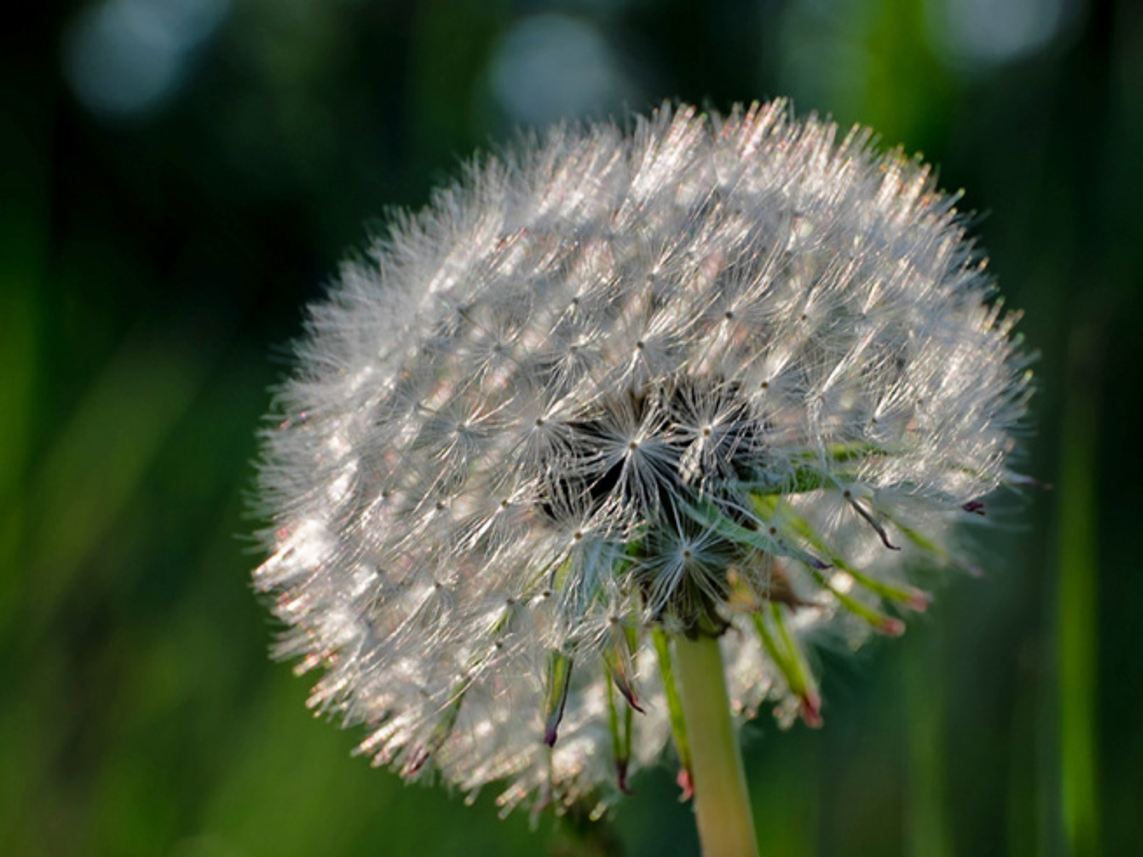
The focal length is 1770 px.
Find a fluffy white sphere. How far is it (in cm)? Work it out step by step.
Position in the image: (628, 438)
Edges: (287, 653), (963, 228)
Size in pixels = √((963 − 287)² + (653 − 228)²) = 798 px
Physical size ≈ 4.6 cm
Depth = focal length × physical size / size in pixels = 1770 × 4.6 / 798 = 10.2 cm
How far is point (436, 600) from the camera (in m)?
0.10
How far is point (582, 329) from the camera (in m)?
0.10
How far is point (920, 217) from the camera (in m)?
0.11
